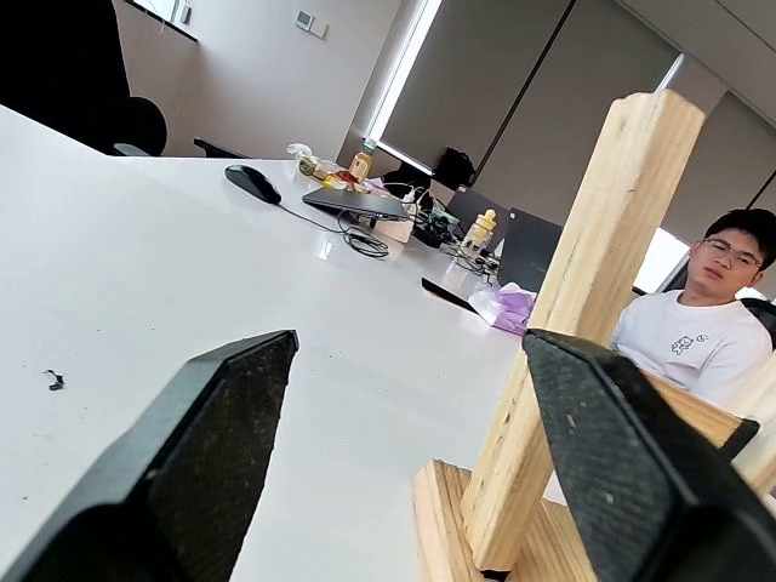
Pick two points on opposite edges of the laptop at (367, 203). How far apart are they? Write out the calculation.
Actual size ≈ 24.0 cm
Endpoints: (305, 195), (404, 209)
Apparent size = √((404 − 305)² + (209 − 195)²) = 100 px
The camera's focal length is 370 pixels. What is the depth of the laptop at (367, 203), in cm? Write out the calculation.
Depth = focal length × actual size ÷ apparent size = 370 × 24.0 ÷ 100 = 88.8 cm
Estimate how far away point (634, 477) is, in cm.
5.5
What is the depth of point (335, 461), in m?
0.220
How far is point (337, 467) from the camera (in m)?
0.218
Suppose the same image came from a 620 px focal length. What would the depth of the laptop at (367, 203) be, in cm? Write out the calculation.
Depth = focal length × actual size ÷ apparent size = 620 × 24.0 ÷ 100 = 148.8 cm
